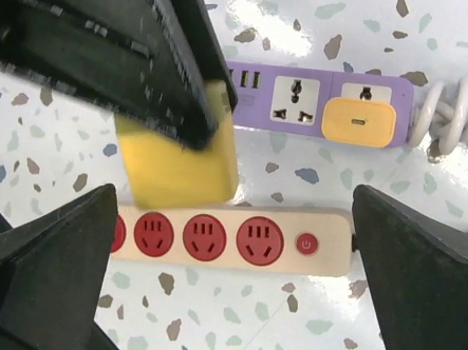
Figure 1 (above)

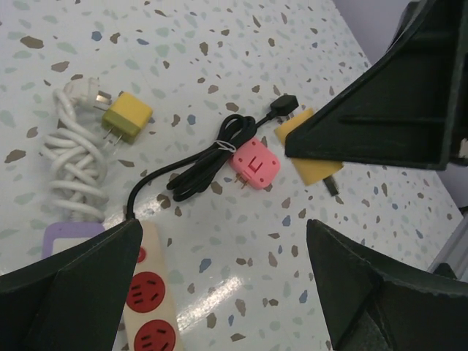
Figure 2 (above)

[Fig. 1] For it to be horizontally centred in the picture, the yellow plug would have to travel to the left.
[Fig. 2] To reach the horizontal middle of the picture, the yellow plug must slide right.
